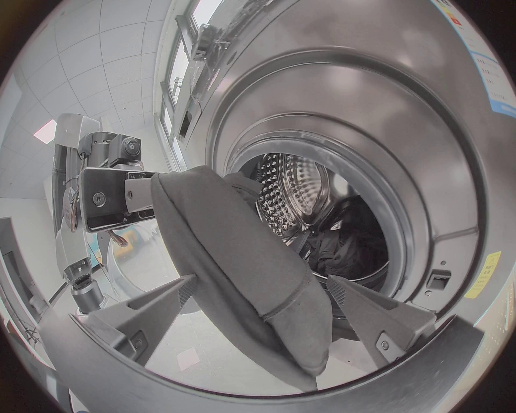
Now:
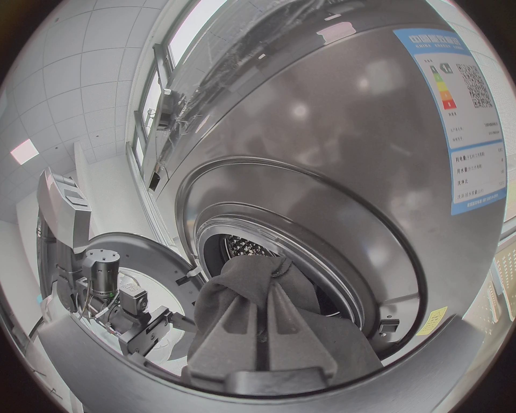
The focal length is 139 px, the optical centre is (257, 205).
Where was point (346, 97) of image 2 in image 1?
out of view
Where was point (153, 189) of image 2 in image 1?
[183, 134]
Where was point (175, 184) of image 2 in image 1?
[209, 115]
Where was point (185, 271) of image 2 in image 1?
hidden
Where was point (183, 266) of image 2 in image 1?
hidden
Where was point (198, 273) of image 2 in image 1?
hidden
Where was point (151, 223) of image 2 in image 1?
hidden
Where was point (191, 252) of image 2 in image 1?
hidden
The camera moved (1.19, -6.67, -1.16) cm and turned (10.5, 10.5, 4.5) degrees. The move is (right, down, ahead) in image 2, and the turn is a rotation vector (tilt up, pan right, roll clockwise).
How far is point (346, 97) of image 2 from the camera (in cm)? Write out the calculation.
Match in image 1: out of view, so can't triangulate
Depth by eye ≈ 5.5 cm
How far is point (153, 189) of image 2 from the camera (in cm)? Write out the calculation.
Match in image 1: (183, 134)
Lens distortion: too large to triangulate
Depth by eye ≈ 30.9 cm
